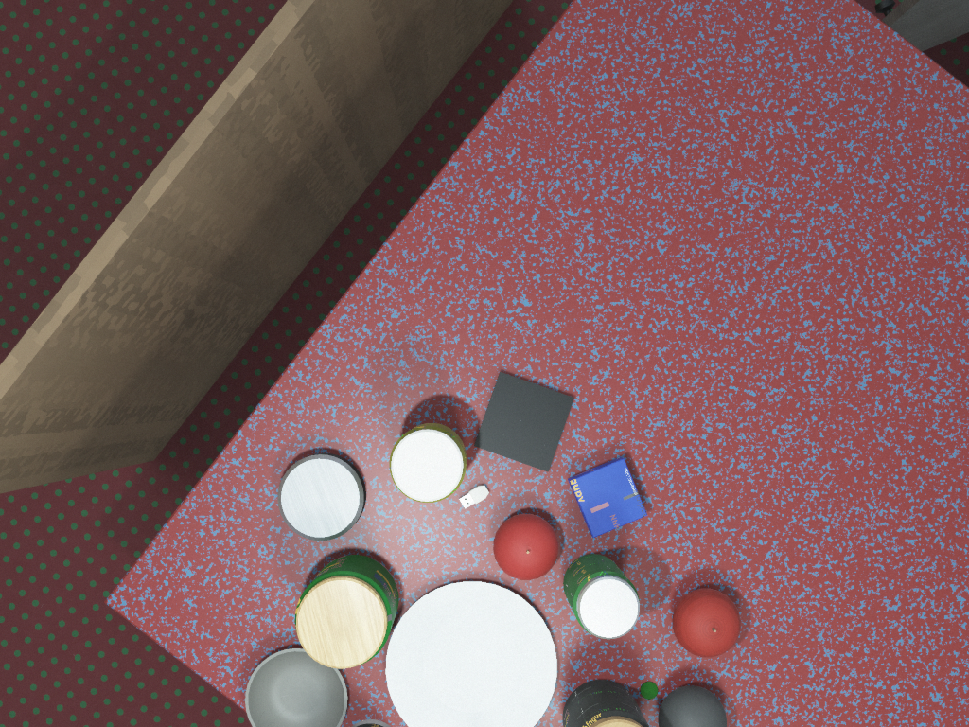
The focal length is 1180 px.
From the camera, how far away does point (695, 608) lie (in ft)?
3.756

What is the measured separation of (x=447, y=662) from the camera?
1190 millimetres

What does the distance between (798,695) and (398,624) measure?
411mm

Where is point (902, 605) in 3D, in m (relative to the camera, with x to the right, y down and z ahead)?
(0.425, 0.246, 1.201)

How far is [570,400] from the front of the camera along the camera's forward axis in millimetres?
1193

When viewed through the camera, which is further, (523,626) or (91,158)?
(91,158)

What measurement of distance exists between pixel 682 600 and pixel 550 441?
203 millimetres

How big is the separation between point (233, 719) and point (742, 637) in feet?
3.381

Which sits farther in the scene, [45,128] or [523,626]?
[45,128]

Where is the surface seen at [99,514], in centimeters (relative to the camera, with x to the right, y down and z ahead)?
(-62.7, 24.6, 192.6)

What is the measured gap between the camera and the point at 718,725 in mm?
1136

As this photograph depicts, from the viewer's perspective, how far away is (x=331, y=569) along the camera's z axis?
1.105 m

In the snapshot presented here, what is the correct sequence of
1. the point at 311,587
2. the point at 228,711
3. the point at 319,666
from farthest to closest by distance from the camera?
the point at 228,711 → the point at 319,666 → the point at 311,587

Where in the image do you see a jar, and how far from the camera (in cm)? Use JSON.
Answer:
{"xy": [428, 463], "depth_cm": 107.0}

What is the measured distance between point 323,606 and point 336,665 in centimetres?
5.5

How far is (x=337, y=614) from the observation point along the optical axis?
1.062 meters

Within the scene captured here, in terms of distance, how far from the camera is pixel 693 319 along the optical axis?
1206 mm

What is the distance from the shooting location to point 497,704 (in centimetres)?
118.9
